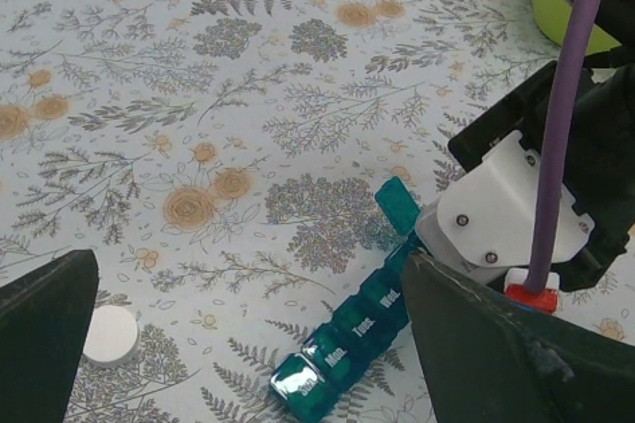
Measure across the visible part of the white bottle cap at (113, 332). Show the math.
Real size ≈ 3.9 cm
Endpoints: (106, 366), (120, 307)
Size in pixels = √((120 − 106)² + (366 − 307)²) = 61 px
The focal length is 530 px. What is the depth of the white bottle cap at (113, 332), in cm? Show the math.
Depth = focal length × real size ÷ size in pixels = 530 × 3.9 ÷ 61 = 33.9 cm
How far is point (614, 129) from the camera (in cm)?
23.2
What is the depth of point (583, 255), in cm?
25.1
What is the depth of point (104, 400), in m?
0.33
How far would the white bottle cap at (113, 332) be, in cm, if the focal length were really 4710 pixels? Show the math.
Depth = focal length × real size ÷ size in pixels = 4710 × 3.9 ÷ 61 = 301.1 cm
